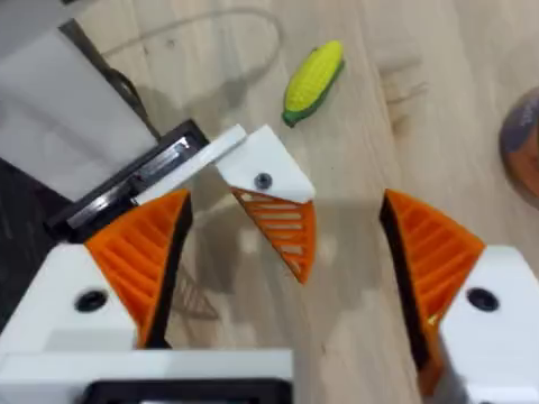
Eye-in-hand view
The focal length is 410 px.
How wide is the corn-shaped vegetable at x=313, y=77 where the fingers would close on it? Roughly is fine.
I'd say 4 cm.
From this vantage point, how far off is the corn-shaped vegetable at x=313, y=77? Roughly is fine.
It's about 39 cm away.
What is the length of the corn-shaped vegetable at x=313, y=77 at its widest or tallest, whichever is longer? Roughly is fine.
I'd say 10 cm.
